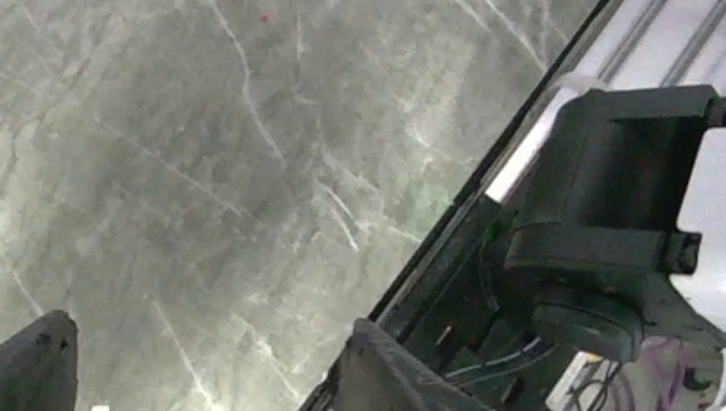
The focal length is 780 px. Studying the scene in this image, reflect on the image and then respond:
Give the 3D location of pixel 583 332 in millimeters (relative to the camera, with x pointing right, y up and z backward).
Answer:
(73, -43, -273)

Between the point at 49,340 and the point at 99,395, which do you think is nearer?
the point at 49,340

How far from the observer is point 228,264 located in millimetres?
373

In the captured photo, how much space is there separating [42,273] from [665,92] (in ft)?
0.897

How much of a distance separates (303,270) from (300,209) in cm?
3.1

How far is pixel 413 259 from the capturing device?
39.4cm

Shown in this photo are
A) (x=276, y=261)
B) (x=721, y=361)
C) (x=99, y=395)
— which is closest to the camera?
(x=99, y=395)

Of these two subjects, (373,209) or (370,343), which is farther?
(373,209)

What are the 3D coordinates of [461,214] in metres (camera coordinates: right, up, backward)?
(0.048, -0.005, -0.402)

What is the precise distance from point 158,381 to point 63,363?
238mm

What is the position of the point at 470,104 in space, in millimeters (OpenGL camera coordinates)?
(54, 52, -418)

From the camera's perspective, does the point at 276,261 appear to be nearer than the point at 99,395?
No

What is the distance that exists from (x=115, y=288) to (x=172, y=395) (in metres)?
0.058

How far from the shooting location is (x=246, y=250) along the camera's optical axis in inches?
14.83

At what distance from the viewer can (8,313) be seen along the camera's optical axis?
34.6cm

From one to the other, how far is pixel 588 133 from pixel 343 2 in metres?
0.180

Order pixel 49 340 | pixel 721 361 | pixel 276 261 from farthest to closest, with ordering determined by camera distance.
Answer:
pixel 721 361 → pixel 276 261 → pixel 49 340

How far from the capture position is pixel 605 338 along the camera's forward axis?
27.1 cm

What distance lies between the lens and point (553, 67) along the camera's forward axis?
433mm

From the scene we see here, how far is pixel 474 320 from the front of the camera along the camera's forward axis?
384mm

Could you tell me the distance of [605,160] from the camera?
0.273 meters

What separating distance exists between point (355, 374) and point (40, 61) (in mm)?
310

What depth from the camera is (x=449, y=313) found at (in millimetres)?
382
